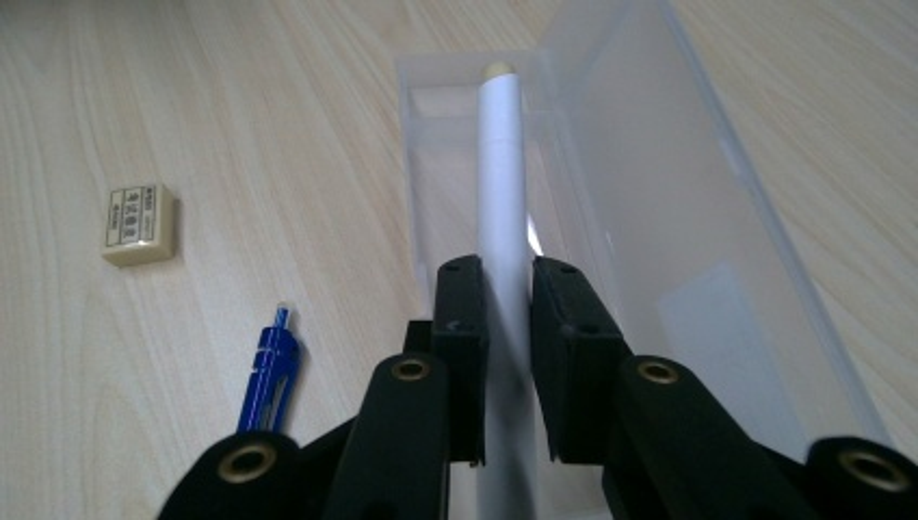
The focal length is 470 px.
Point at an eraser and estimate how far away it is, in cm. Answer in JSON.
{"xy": [141, 206], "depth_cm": 19.4}
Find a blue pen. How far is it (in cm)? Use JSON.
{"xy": [276, 365], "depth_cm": 17.2}
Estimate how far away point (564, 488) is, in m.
0.167
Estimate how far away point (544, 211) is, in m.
0.220
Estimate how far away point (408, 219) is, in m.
0.214
